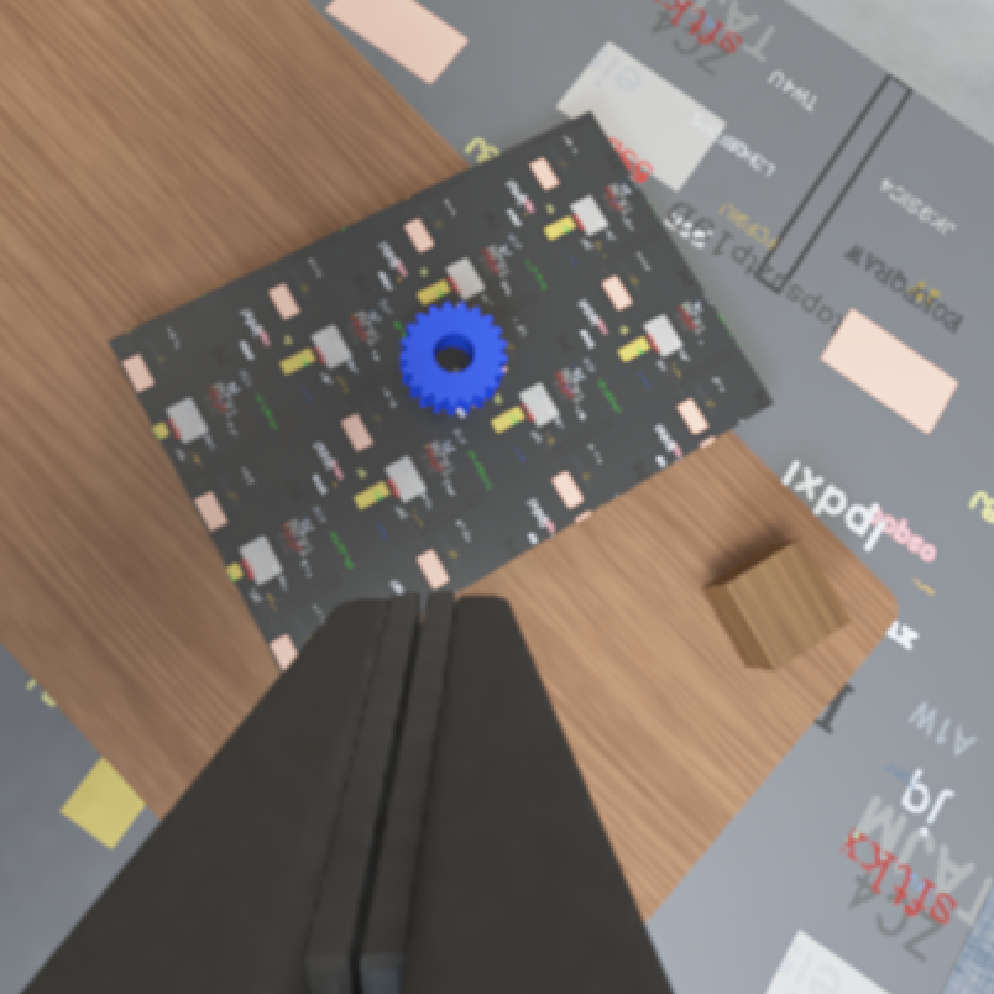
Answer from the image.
left or right from the gripper to the block = Right
left/right shift for point 990,552 = Right 19.3 cm
sideways offset of the book from fingertips = Left 4.2 cm
remaining end effector advance to the block = 24.2 cm
